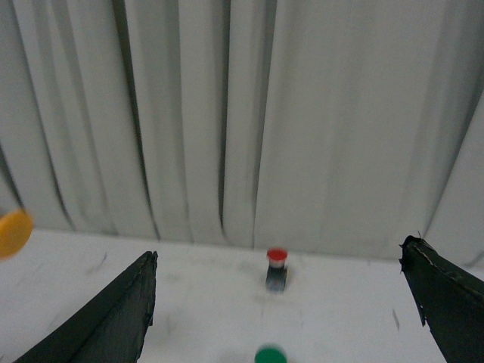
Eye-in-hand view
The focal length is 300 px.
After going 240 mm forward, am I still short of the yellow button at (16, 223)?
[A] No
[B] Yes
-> [A] No
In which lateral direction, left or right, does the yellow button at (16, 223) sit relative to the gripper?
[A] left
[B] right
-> [A] left
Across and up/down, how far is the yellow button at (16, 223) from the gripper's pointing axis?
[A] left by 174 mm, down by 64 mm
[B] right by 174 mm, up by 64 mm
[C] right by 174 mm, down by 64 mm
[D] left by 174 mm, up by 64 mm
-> [A] left by 174 mm, down by 64 mm
